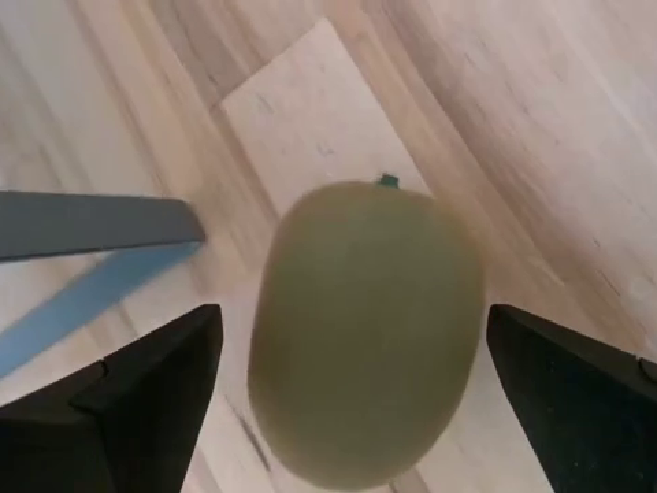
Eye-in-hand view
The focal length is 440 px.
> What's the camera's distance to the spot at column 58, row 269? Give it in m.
Estimated at 0.162 meters.
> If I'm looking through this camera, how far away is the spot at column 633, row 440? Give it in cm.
Its depth is about 6.6 centimeters.
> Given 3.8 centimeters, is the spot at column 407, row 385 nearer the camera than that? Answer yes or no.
No
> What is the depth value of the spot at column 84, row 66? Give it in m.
It's roughly 0.150 meters from the lens.
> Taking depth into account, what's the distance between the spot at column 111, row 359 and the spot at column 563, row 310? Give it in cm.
10.4 centimeters
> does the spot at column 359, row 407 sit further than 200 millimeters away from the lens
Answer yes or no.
No
